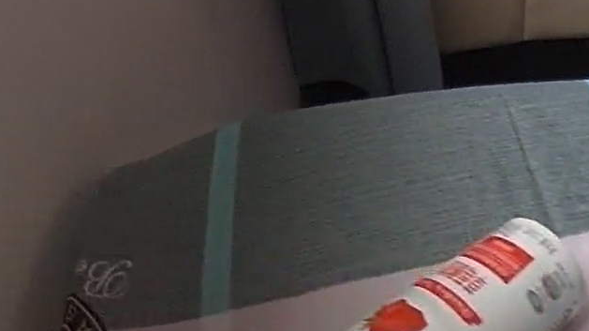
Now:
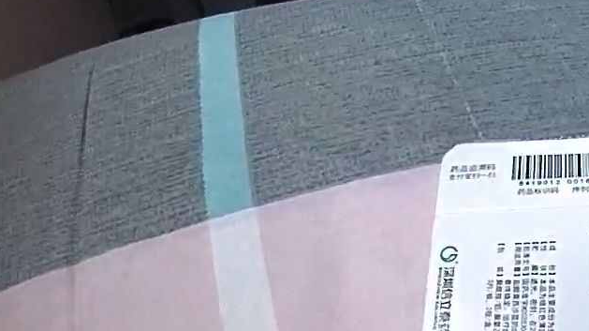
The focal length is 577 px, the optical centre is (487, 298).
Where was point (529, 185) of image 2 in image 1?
out of view
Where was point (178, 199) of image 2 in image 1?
out of view
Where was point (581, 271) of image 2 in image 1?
out of view
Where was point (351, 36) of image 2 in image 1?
out of view
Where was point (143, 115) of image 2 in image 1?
[574, 145]
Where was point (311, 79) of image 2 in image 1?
out of view
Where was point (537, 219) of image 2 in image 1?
out of view
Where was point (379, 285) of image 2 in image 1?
out of view
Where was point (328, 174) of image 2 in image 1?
out of view
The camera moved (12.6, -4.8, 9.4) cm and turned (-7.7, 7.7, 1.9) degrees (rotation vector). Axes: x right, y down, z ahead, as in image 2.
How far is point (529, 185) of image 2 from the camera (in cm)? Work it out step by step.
Same point in image 1: out of view, so can't triangulate
Depth ≈ 14.3 cm
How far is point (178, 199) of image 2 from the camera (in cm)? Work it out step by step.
Same point in image 1: out of view, so can't triangulate
Depth ≈ 15.8 cm
